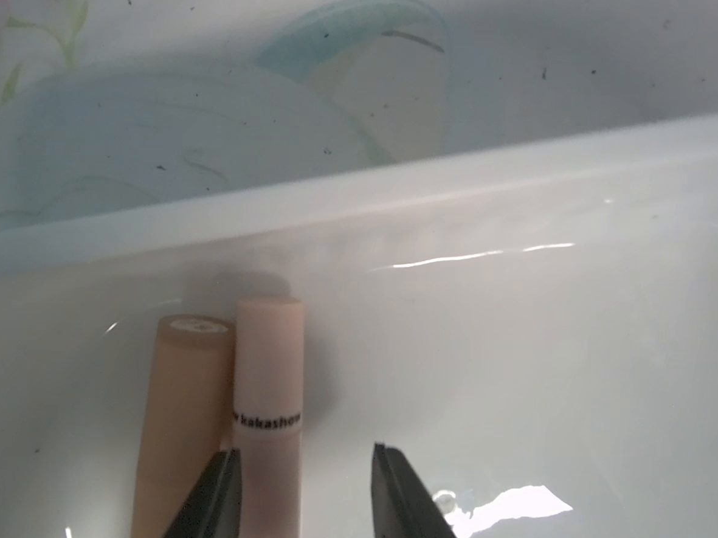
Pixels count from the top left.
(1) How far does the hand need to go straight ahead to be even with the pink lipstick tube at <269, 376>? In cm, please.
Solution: Approximately 1.5 cm.
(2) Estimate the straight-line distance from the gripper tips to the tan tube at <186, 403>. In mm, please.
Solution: Approximately 32 mm.
